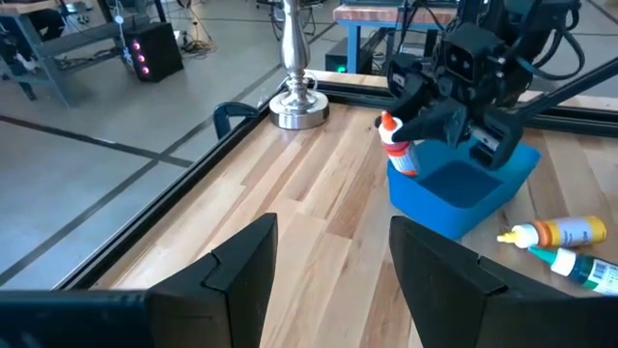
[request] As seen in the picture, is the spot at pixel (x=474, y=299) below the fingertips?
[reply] Yes.
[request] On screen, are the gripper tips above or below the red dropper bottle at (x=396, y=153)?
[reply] Below.
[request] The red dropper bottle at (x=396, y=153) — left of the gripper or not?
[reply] No.
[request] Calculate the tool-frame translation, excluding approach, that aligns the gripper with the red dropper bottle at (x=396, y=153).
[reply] Right 92 mm, down 48 mm.
